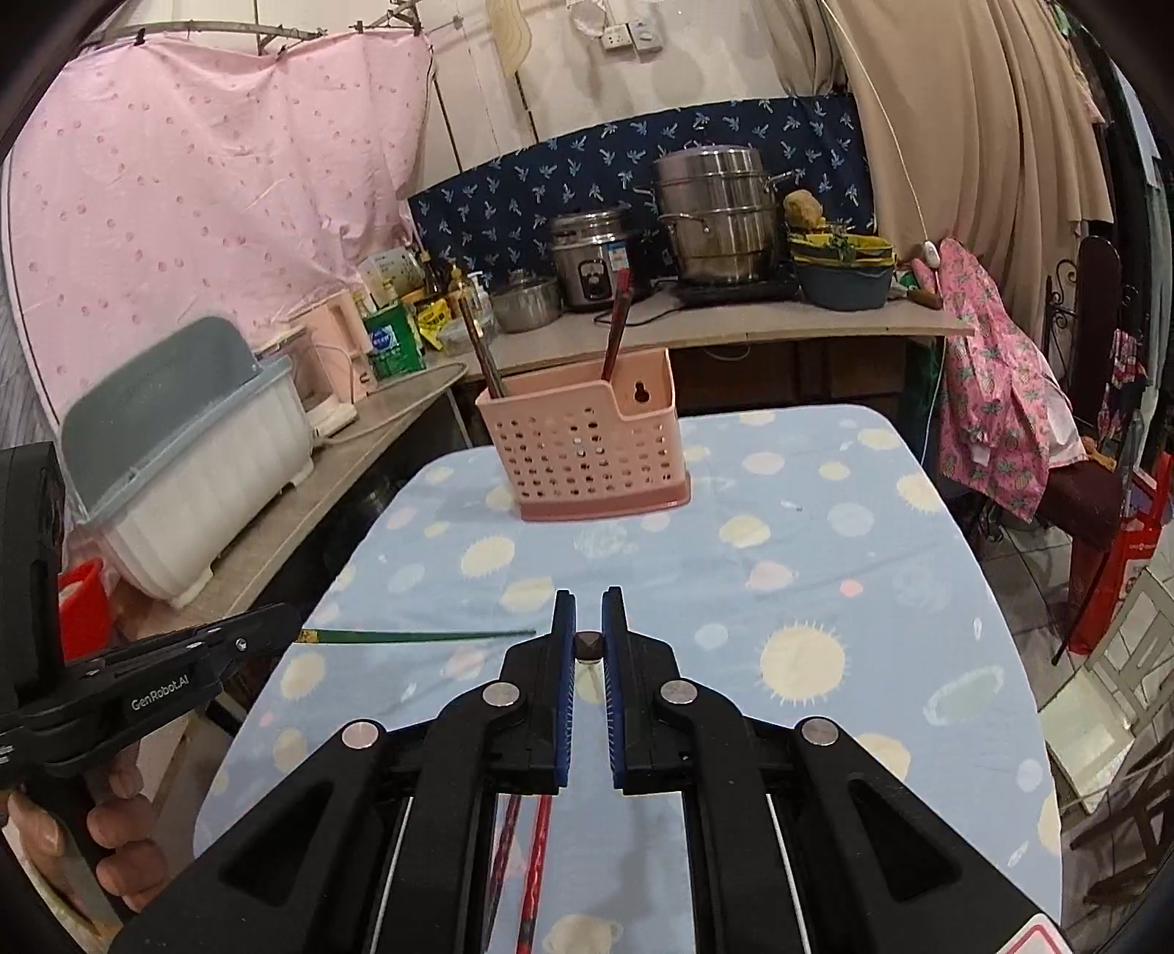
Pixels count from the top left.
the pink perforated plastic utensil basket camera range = 43.5 cm
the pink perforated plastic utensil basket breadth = 18.3 cm
